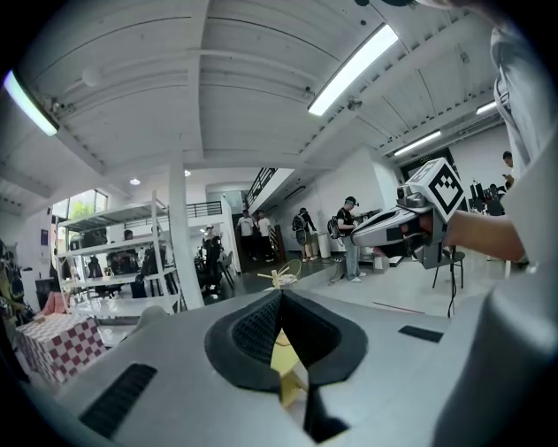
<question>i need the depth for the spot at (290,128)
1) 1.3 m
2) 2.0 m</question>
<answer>2)</answer>
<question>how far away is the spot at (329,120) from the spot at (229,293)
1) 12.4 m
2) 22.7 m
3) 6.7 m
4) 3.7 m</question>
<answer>4)</answer>
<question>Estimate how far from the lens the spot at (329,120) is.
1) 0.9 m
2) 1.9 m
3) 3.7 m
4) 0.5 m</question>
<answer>2)</answer>
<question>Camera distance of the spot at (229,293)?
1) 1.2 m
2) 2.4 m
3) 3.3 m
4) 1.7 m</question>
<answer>2)</answer>
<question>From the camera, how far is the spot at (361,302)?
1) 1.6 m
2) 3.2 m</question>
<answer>1)</answer>
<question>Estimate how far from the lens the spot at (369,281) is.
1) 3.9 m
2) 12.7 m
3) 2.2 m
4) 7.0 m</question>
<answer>3)</answer>
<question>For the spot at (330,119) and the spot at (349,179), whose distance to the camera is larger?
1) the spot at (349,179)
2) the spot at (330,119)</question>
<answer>1)</answer>
